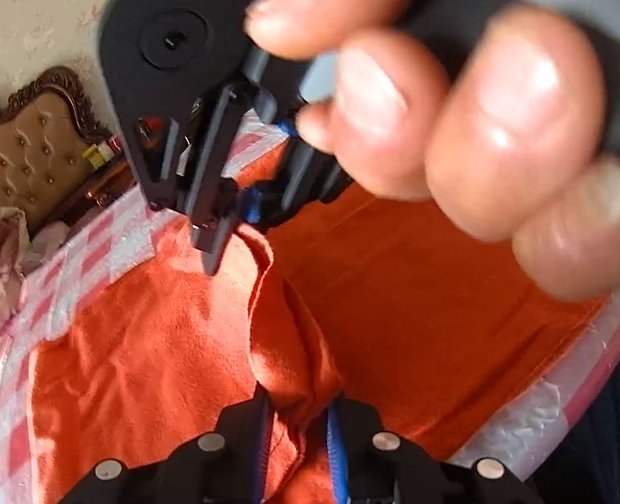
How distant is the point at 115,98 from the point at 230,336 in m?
0.116

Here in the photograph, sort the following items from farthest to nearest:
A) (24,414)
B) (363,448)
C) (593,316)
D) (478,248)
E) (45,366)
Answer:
(24,414)
(45,366)
(478,248)
(593,316)
(363,448)

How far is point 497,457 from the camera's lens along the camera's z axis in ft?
0.267

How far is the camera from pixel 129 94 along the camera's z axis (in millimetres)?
83

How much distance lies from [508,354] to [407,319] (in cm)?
4.5

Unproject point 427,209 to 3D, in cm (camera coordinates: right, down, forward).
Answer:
(6.2, -2.3, 17.5)

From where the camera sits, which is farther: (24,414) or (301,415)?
(24,414)

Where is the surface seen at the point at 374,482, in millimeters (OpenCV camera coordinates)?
(15, 52, 65)

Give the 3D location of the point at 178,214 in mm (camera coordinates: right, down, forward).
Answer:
(-131, -40, 325)

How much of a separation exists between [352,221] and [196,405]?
4.91 inches

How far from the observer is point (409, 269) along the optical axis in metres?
0.153

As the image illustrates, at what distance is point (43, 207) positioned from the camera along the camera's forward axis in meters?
1.200

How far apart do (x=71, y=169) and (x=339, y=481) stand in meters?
1.605

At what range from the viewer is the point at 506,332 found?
0.111 meters

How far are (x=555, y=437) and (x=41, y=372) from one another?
0.941 ft

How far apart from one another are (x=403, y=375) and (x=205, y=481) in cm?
8.1

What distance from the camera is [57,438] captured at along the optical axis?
0.444 ft

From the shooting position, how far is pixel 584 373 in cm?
8.5

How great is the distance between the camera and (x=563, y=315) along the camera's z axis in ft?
0.339

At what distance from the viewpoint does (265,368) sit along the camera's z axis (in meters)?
0.104

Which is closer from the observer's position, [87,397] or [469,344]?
[469,344]

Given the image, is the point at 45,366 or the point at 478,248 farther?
the point at 45,366

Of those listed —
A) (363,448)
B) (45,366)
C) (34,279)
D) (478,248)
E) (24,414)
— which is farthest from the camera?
(34,279)
